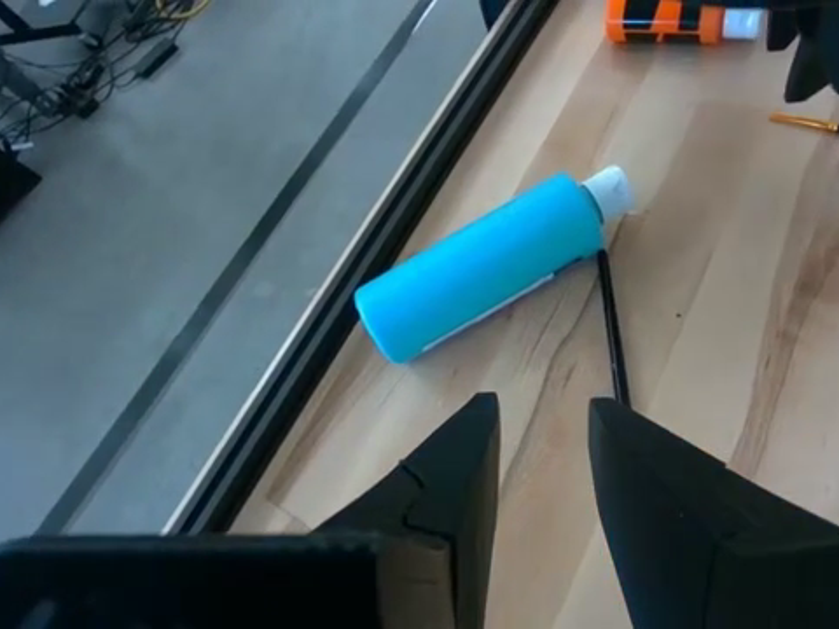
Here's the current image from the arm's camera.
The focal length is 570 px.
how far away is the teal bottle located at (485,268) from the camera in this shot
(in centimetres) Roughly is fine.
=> It's about 30 centimetres away.
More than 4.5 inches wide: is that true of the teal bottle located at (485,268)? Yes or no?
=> No.
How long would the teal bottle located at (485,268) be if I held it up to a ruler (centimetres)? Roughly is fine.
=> It's 16 centimetres long.
